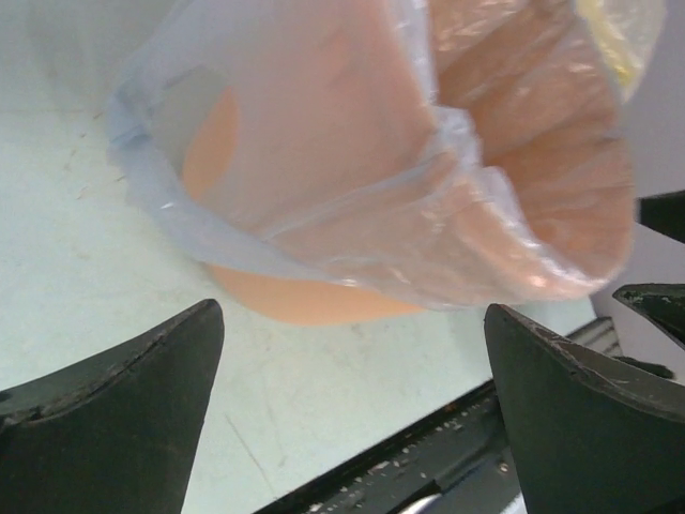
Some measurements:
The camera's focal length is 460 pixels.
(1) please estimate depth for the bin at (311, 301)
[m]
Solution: 0.377
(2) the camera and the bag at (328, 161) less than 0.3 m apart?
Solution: Yes
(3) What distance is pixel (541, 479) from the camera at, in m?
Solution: 0.103
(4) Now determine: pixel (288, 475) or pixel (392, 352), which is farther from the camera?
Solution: pixel (392, 352)
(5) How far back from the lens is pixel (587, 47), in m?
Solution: 0.316
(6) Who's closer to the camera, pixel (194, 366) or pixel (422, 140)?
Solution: pixel (194, 366)
